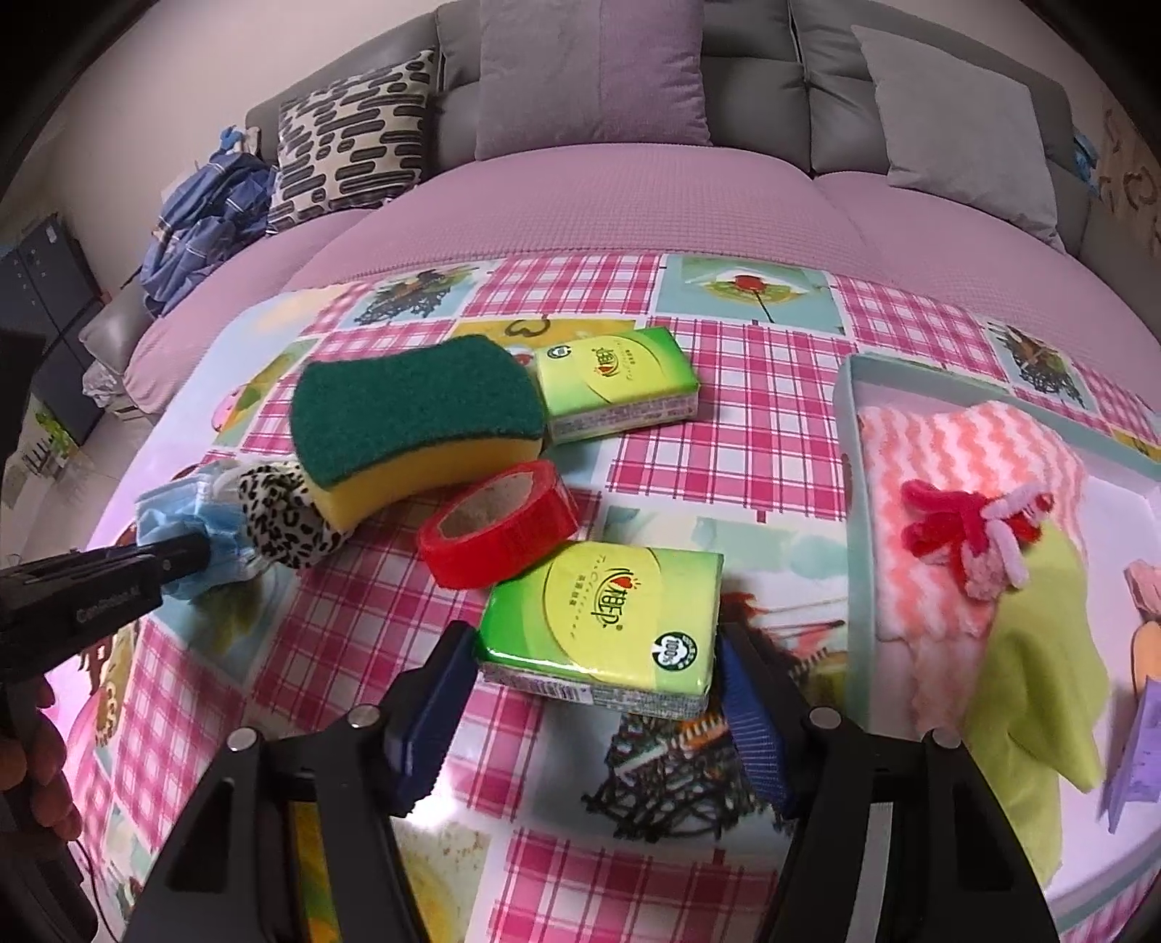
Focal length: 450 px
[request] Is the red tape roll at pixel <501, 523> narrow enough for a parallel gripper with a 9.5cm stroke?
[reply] yes
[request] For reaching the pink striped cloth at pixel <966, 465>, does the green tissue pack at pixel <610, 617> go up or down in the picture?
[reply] up
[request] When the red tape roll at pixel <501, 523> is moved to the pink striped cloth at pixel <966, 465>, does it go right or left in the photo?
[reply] right
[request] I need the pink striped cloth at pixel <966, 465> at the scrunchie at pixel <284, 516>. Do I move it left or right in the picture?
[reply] left
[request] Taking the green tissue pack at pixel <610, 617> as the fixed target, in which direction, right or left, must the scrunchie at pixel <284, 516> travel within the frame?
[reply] right
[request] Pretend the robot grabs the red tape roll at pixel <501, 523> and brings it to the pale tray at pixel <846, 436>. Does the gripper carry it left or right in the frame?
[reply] right
